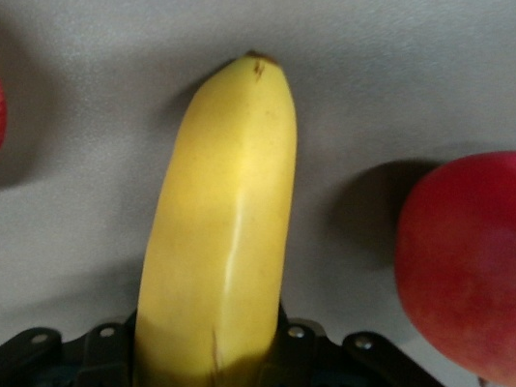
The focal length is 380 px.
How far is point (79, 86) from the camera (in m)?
0.134
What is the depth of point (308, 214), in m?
0.155
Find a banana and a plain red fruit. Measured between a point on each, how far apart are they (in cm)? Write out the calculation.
Banana: pixel (221, 217), depth ≈ 10.2 cm
Plain red fruit: pixel (476, 265), depth ≈ 10.0 cm
Difference across the image ≈ 7.0 cm
Depth difference = 10.2 - 10.0 = 0.2 cm
Distance = √(difference across the image² + depth difference²) = √(7.0² + 0.2²) = 7.0 cm
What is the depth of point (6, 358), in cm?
10.2
